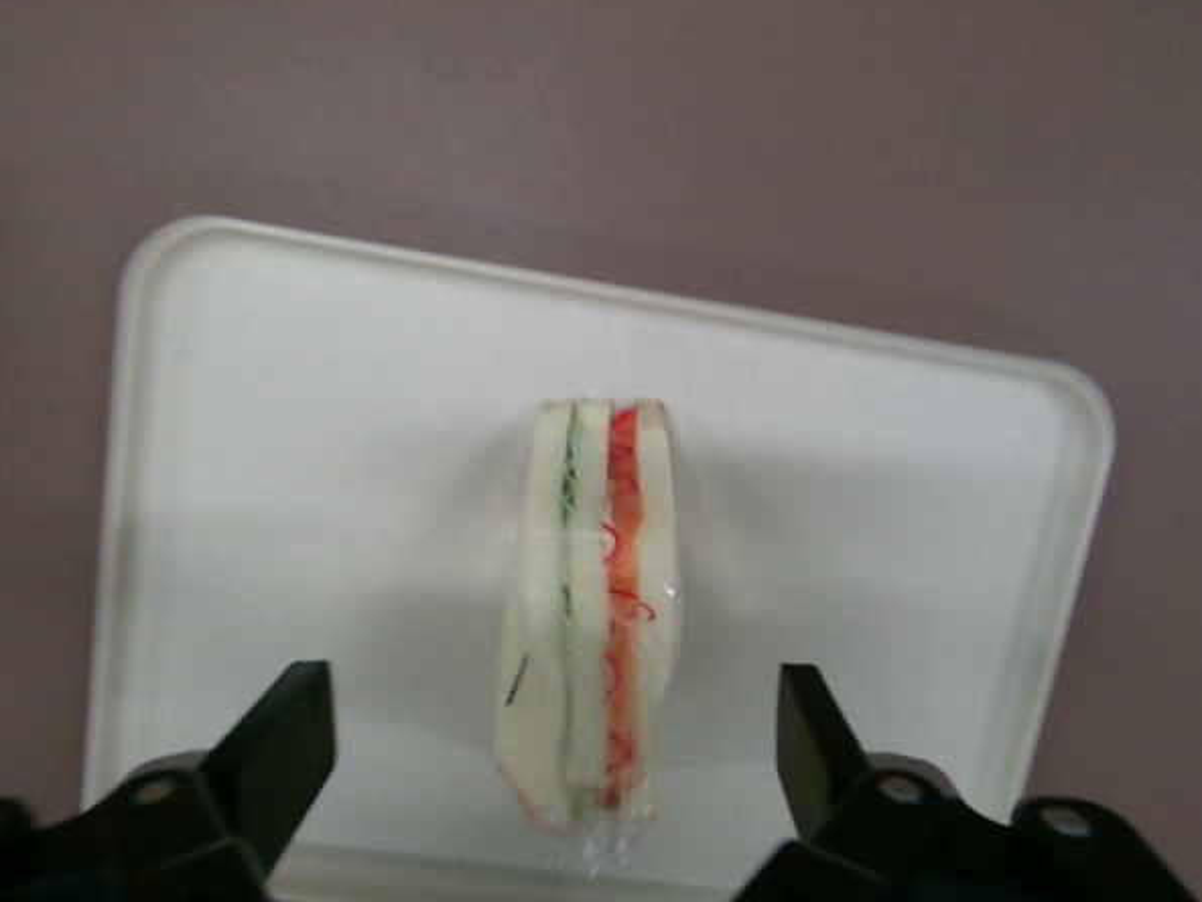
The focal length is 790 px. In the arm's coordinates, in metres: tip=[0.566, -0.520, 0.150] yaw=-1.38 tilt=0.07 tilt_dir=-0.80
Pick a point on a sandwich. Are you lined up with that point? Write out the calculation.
Sandwich: at (589, 616)
Spot straight below the gripper: (564, 572)
Error right in the picture ≈ 0.008 m
Error up in the picture ≈ -0.013 m
Picture right, in the arm's axes = (cos(yaw), sin(yaw)) = (cos(-1.38), sin(-1.38)) = (0.190, -0.982)
Picture up, in the arm's axes = (-sin(yaw), cos(yaw)) = (0.982, 0.190)
Move = error right * picture right + error up * picture up = 0.008 * (0.190, -0.982) + (-0.013) * (0.982, 0.190) = (-0.011, -0.010) m
Target = tip + move = (0.566, -0.520) + (-0.011, -0.010) = (0.555, -0.530) m
Length of the move = sqrt((-0.011)^2 + (-0.010)^2) = 0.015 m
Lined up (within 0.02 m)? 0.015 < 0.02, so yes
